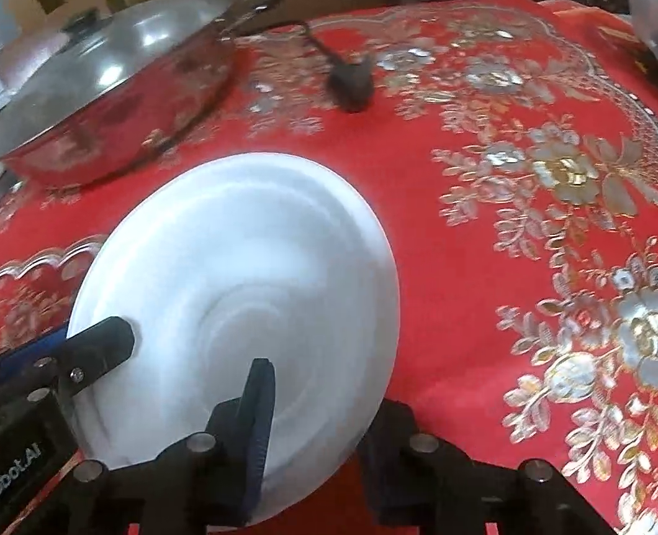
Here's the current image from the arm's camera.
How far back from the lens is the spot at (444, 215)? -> 7.4 inches
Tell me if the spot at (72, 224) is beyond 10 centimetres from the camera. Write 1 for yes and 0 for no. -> 1
